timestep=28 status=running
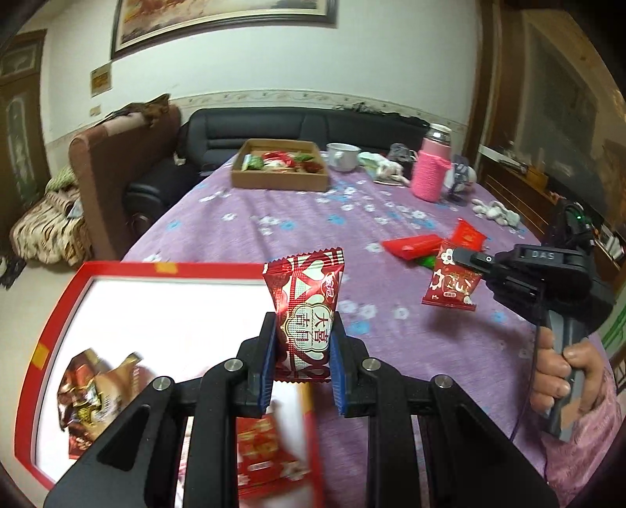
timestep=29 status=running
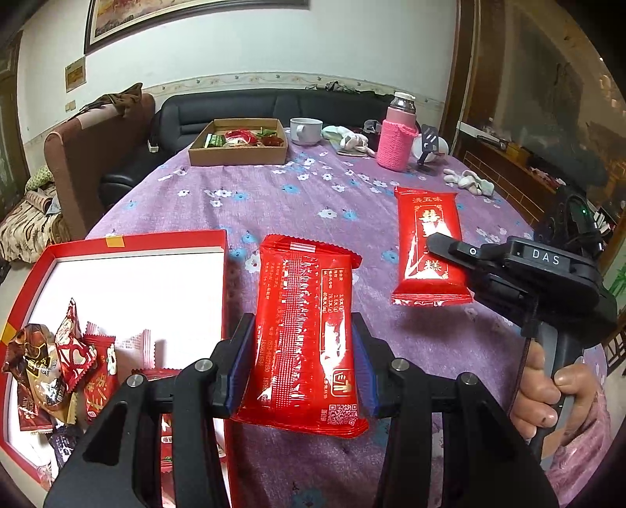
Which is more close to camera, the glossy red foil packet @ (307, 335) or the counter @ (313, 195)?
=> The glossy red foil packet.
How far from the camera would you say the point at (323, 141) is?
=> 60.8cm.
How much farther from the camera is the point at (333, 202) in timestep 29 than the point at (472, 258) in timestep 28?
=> 16.3cm.
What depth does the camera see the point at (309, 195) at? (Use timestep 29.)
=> 36.3cm.
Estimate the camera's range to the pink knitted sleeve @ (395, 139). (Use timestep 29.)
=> 44.7cm.
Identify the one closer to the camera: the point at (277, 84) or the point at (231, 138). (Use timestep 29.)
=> The point at (231, 138).
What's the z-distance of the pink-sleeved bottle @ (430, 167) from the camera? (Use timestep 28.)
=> 45.3cm.
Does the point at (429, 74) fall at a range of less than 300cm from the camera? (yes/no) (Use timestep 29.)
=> Yes.
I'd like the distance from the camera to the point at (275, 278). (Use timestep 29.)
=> 11.6cm.
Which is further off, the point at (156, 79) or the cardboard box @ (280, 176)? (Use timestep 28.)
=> The point at (156, 79).
